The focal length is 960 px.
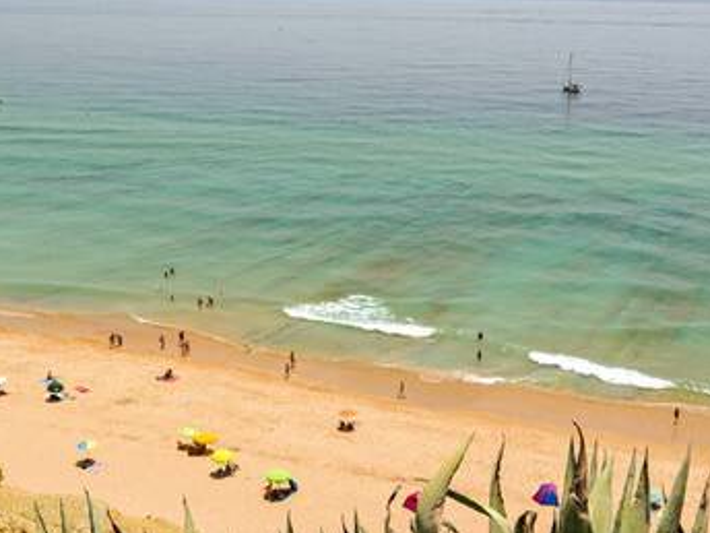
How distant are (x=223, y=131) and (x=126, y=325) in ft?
116

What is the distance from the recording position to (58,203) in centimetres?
4290

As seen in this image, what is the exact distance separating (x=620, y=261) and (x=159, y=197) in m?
21.4

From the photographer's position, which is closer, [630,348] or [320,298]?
[630,348]

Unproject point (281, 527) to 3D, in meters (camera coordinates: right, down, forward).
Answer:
(-1.20, 4.33, 16.08)

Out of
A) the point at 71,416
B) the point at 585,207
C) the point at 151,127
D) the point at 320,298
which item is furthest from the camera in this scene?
the point at 151,127

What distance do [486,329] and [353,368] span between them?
15.6 ft

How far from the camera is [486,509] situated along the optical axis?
2.59 metres

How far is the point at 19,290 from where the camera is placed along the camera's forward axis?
32037mm

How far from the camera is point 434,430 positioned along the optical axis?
69.3 ft

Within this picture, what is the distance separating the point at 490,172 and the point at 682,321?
2252 centimetres

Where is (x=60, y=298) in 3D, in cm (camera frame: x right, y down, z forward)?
(-939, 101, 3119)

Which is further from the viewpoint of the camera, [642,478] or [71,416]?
[71,416]

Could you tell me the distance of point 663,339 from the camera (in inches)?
1055

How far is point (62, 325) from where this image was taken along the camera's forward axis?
28674mm

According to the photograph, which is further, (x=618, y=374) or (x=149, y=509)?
(x=618, y=374)

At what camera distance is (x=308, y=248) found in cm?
3599

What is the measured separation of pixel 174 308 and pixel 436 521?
27.7 m

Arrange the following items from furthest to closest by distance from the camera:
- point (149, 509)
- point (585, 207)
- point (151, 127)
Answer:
point (151, 127) → point (585, 207) → point (149, 509)

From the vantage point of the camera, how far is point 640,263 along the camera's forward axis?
111ft

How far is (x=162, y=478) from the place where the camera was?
1851 centimetres

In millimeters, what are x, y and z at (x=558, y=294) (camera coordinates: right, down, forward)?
(6619, 905, 30766)

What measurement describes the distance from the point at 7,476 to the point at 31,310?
41.5ft
